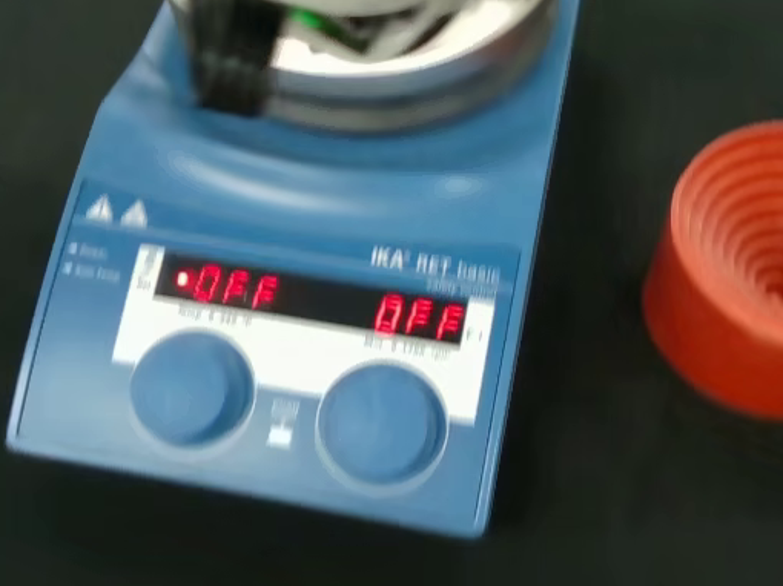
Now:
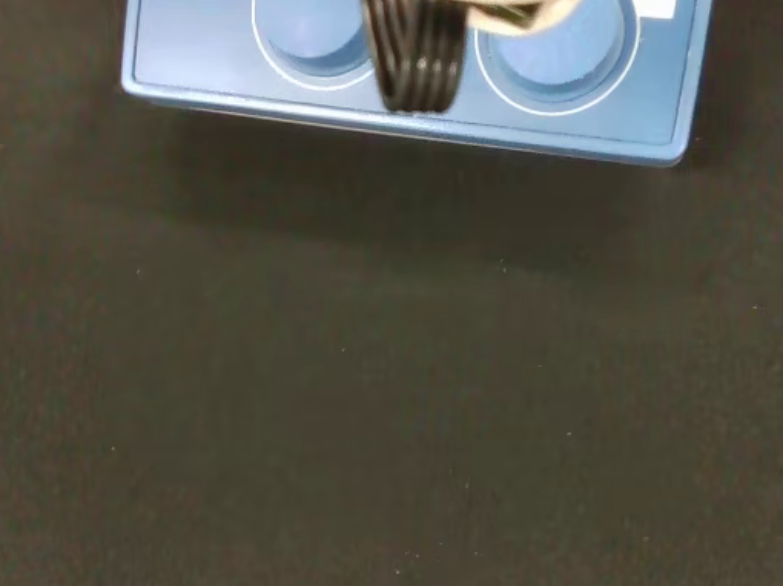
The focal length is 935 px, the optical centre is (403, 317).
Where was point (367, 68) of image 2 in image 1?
[223, 444]
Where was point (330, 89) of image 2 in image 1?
[190, 461]
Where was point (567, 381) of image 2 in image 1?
out of view
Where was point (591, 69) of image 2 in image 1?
[410, 461]
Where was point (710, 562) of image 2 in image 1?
out of view
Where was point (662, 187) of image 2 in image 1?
[479, 543]
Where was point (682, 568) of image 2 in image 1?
out of view
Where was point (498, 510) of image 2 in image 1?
out of view
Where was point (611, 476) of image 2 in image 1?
out of view
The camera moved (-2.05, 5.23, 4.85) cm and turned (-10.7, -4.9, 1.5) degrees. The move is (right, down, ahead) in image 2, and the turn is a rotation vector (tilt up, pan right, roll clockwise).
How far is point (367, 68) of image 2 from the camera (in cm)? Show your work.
Match in image 1: (223, 444)
Lens distortion: small
Corrected for the turn = (223, 444) rotated by (10.7, 4.9, -1.5) degrees = (307, 272)
Disparity in y = 272 - 68 = 204 px
Pixels from centre = 272 - 317 = -45 px
Depth = (focal length × move down - pixels from centre × move ahead) / disparity = (935 × 5.23 - (-45) × 4.85) / 204 = (4890.05 - (-218.25)) / 204 = 5108.3 / 204 = 25.0 cm
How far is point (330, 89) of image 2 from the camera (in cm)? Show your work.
Match in image 1: (190, 461)
Lens distortion: small
Corrected for the turn = (190, 461) rotated by (10.7, 4.9, -1.5) degrees = (276, 289)
Disparity in y = 289 - 89 = 200 px
Pixels from centre = 289 - 317 = -28 px
Depth = (focal length × move down - pixels from centre × move ahead) / disparity = (935 × 5.23 - (-28) × 4.85) / 200 = (4890.05 - (-135.8)) / 200 = 5025.85 / 200 = 25.1 cm
